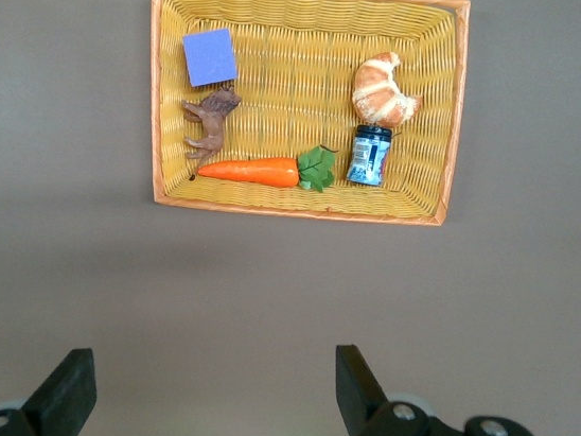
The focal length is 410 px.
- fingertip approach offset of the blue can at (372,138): 39 cm
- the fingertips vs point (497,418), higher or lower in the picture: higher
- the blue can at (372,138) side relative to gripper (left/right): right
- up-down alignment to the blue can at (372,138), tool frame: up by 10 cm
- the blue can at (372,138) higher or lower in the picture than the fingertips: higher
